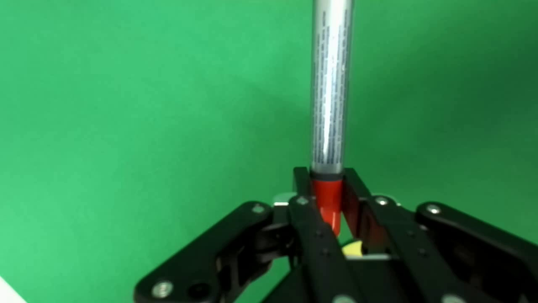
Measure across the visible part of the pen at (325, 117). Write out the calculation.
True size: about 1.5 cm
Endpoints: (312, 117), (344, 118)
Size in the image = sqrt((344 - 312)^2 + (118 - 117)^2) = 32 px
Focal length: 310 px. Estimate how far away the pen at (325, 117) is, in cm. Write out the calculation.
Distance = focal length * true size / size in the image = 310 * 1.5 / 32 = 14.5 cm
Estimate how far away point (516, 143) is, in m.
0.260
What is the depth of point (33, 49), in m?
0.276
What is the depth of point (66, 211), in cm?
32.8
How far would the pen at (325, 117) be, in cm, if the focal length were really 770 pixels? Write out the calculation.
Distance = focal length * true size / size in the image = 770 * 1.5 / 32 = 36.1 cm
